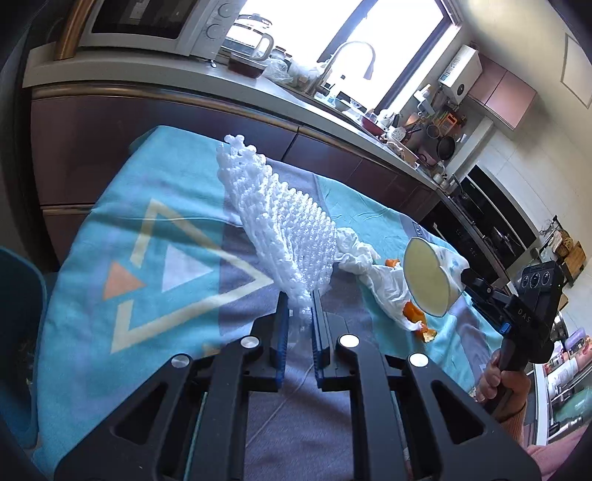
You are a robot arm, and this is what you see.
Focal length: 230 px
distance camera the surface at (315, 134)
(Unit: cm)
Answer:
62.5 centimetres or so.
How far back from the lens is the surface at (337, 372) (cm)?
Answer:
I'd say 6.6 centimetres.
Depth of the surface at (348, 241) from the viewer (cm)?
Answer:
I'd say 29.3 centimetres.
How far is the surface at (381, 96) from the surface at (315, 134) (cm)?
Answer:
I'd say 129.1 centimetres.
